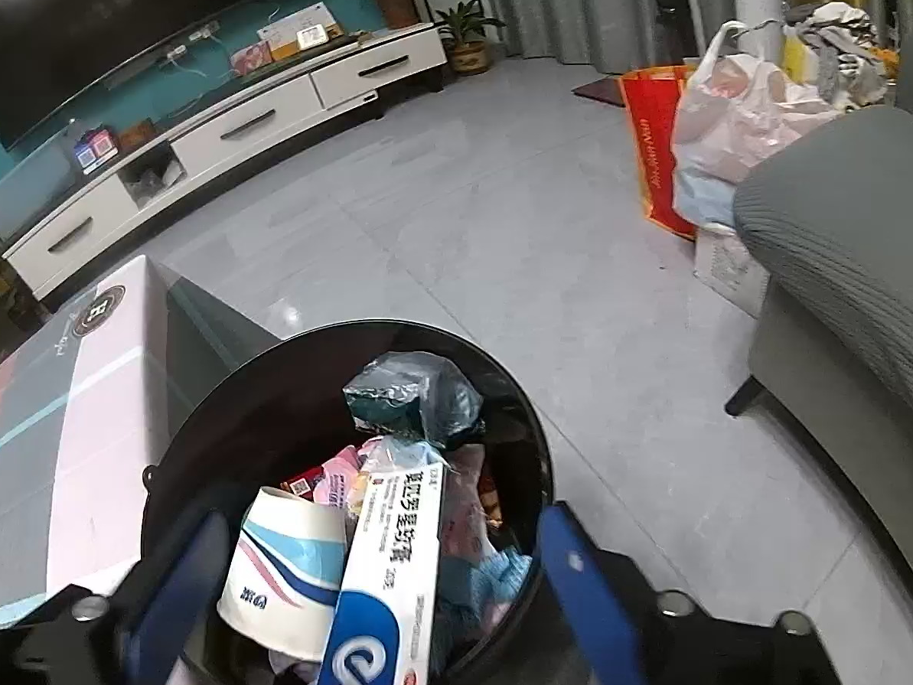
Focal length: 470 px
Measured horizontally, which side edge of the photo is a longer distance from the white paper cup: left or right?
Answer:
right
Someone facing the camera is told to glance toward the white paper cup. With 12 o'clock straight ahead, should they glance nearer 9 o'clock or 3 o'clock?
Answer:
3 o'clock
